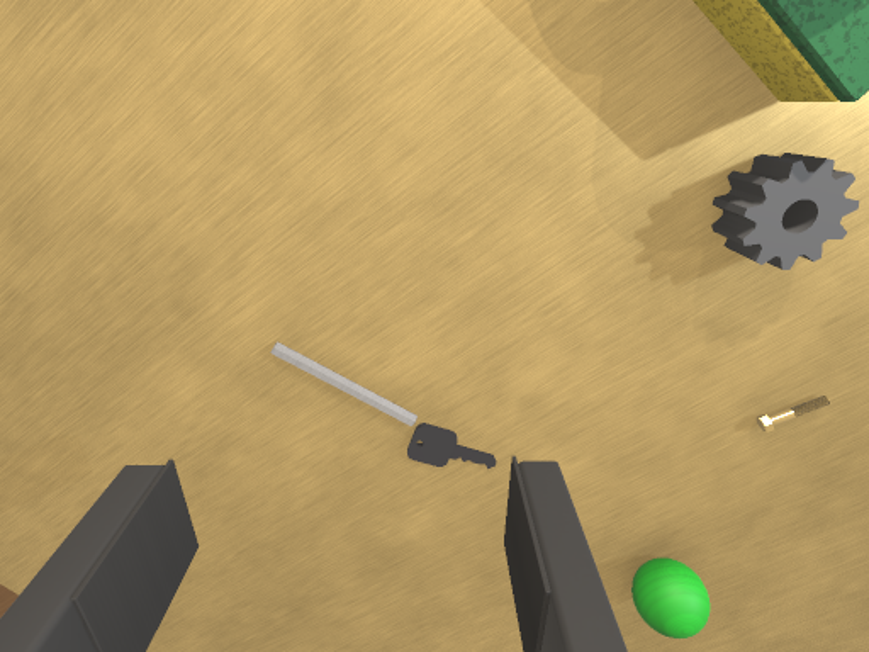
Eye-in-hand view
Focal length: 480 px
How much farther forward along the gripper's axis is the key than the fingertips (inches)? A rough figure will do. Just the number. 5
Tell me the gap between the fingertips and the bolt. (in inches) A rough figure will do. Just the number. 9
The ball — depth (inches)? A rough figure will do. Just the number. 10
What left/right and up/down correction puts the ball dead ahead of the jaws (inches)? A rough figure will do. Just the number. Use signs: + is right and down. (6, 7)
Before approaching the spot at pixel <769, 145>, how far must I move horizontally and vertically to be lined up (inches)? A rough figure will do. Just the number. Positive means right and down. (6, -2)
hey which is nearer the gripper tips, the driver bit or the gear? driver bit
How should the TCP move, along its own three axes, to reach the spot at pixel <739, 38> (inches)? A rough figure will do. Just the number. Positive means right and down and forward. (5, -4, 5)
